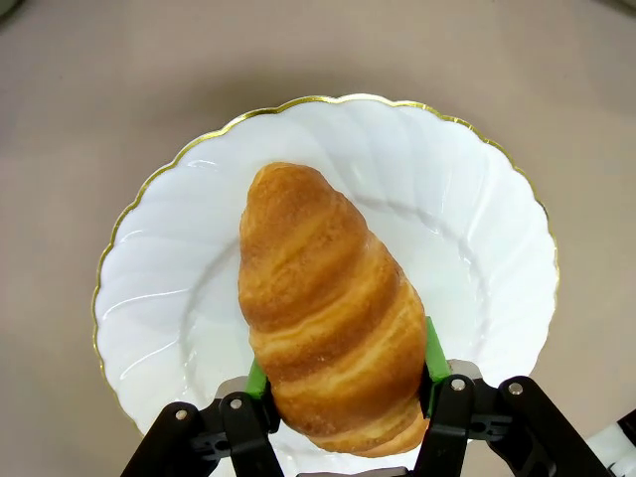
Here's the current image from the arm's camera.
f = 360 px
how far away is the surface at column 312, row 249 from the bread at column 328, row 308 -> Close to 1.8 centimeters.
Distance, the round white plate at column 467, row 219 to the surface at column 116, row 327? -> Estimated: 15.4 centimeters.
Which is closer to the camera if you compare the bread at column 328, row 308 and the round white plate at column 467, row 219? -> The bread, by the look of it.
